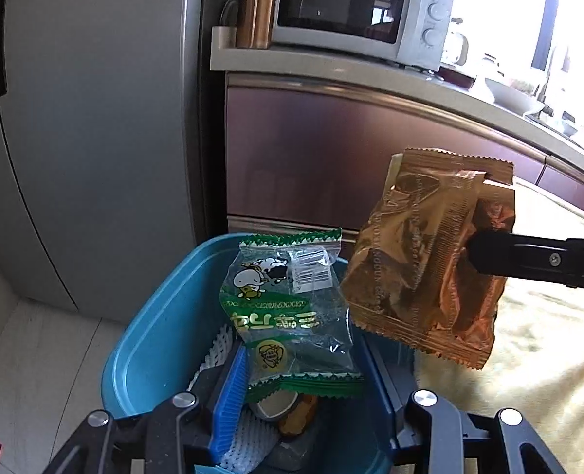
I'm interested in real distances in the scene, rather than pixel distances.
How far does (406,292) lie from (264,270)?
6.6 centimetres

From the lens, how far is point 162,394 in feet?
0.655

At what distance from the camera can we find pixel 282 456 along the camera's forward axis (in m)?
0.269

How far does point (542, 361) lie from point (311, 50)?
631 mm

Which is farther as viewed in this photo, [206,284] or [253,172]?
[253,172]

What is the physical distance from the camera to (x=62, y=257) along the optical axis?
0.665m

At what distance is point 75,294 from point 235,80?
80.3cm

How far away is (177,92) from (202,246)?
31.4cm

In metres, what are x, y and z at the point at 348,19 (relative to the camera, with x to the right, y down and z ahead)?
(0.121, -0.505, 0.544)

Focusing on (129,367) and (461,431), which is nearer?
(461,431)

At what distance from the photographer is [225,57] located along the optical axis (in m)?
0.454

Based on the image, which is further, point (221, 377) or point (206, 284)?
point (206, 284)

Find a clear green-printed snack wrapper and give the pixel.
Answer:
(288, 312)

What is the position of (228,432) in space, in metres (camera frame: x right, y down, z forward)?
(-0.019, 0.056, 0.072)

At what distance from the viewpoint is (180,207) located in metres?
0.556

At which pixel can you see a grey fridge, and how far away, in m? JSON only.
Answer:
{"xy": [81, 122], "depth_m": 0.436}

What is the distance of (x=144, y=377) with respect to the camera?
0.178 m

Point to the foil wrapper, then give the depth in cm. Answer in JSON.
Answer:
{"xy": [427, 263], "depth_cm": 12.4}

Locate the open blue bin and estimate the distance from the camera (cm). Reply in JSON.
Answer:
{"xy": [139, 356], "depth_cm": 17.6}

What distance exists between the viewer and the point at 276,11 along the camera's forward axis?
54.9cm

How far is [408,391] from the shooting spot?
0.261 ft
